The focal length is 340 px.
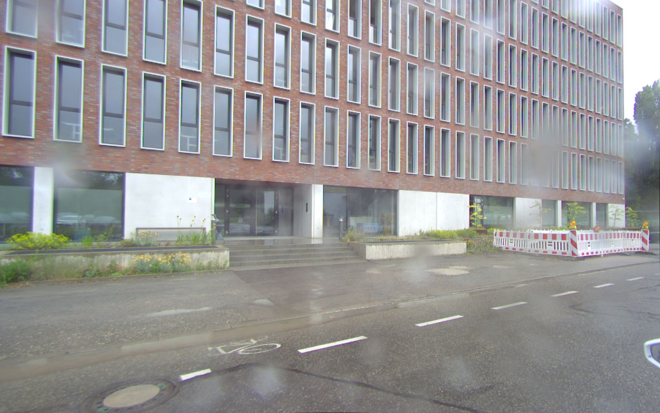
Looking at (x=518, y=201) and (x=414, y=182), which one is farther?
(x=518, y=201)

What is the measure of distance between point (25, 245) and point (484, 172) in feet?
78.9

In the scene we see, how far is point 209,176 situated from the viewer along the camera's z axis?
14612mm

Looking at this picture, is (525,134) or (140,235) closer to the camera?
(140,235)

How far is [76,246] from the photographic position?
10.3m

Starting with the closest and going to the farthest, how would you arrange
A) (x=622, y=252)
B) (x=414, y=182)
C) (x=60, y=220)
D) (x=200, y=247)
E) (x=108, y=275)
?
(x=108, y=275) < (x=200, y=247) < (x=60, y=220) < (x=622, y=252) < (x=414, y=182)

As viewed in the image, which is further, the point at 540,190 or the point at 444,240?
the point at 540,190

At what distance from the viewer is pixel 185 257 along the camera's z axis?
9912mm

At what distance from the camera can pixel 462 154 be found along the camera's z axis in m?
22.1

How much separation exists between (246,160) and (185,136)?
8.93ft

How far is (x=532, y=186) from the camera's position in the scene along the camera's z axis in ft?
84.6

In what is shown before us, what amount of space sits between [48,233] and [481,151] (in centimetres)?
2312

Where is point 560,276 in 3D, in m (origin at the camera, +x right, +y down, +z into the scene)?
(5.94, 1.69, 8.83)

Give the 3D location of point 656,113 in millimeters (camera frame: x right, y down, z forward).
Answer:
(60486, -17132, 63144)

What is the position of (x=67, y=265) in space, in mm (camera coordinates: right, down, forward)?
(-6668, 1360, 8514)

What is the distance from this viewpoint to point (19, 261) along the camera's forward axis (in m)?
7.96

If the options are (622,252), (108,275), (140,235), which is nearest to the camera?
(108,275)

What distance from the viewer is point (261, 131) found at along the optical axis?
15.7 m

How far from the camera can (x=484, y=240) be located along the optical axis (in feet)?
55.6

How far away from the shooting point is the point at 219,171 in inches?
583

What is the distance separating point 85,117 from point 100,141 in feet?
3.20

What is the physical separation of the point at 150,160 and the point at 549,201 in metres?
28.8

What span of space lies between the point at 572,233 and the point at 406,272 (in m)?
9.23
